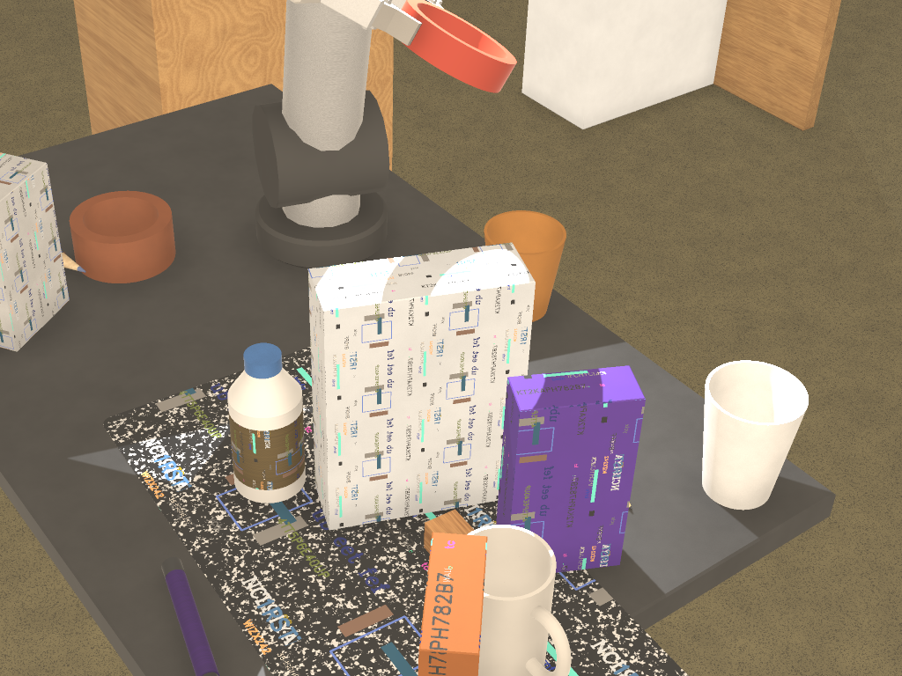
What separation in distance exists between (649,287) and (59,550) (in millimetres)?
1589

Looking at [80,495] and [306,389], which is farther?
[306,389]

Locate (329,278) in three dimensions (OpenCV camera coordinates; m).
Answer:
(-0.091, -0.044, 1.012)

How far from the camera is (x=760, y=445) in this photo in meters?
1.095

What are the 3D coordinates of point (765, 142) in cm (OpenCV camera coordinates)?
(68.4, -42.6, 296.2)

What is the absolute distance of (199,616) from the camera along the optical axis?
1022mm

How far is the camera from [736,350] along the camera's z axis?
7.724ft

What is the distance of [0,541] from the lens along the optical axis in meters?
1.933

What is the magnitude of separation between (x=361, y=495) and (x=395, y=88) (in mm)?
2123

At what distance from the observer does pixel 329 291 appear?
0.998 metres

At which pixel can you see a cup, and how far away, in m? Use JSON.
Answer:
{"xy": [745, 444], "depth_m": 1.096}

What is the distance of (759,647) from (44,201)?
1109 millimetres

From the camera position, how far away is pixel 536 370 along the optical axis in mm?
1294

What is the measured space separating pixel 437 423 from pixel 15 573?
1.035m

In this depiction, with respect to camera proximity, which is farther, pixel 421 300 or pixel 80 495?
pixel 80 495

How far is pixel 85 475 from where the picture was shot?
3.792 ft

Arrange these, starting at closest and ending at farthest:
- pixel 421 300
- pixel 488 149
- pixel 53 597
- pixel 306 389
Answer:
pixel 421 300, pixel 306 389, pixel 53 597, pixel 488 149

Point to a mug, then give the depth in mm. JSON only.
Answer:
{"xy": [521, 616], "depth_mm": 942}

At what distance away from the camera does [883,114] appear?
10.120ft
